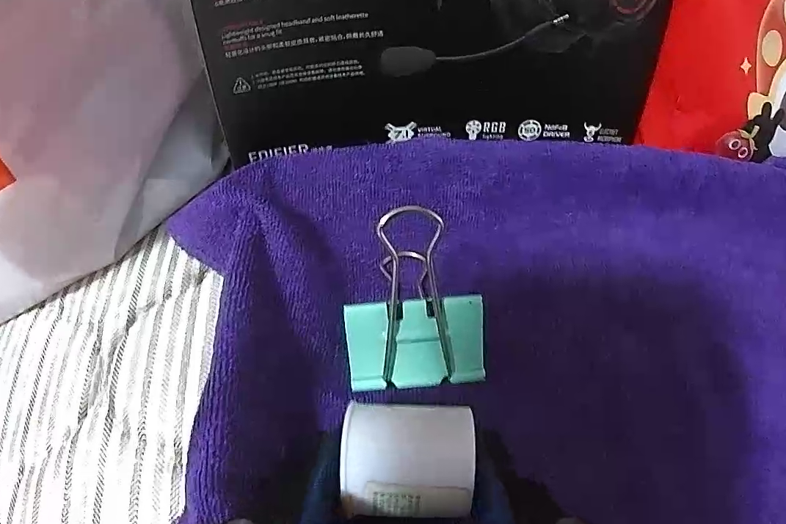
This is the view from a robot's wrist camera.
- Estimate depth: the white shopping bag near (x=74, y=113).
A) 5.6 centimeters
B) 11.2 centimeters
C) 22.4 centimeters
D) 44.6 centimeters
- B)
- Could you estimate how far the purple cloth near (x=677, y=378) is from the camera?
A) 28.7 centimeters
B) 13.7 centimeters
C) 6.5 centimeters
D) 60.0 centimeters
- B)
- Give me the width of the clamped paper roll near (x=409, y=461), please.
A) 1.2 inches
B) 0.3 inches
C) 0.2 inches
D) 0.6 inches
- A)
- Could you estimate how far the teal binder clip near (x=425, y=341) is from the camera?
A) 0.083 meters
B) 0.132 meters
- B)
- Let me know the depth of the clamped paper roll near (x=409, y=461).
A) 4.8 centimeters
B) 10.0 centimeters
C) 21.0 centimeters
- B)
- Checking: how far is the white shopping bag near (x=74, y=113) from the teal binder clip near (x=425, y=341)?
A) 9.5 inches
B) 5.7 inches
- B)
